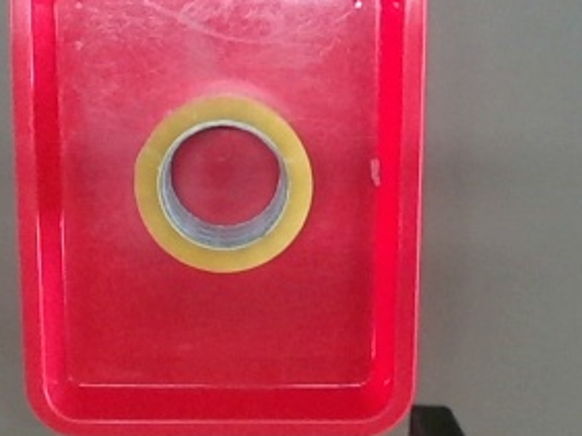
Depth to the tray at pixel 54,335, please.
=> Approximately 21.9 inches.
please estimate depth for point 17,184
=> It's 20.2 inches away.
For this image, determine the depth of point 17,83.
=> Roughly 19.7 inches from the viewpoint.
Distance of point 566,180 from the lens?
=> It's roughly 22.2 inches from the lens.
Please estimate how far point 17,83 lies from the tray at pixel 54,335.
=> It's about 7.0 inches.
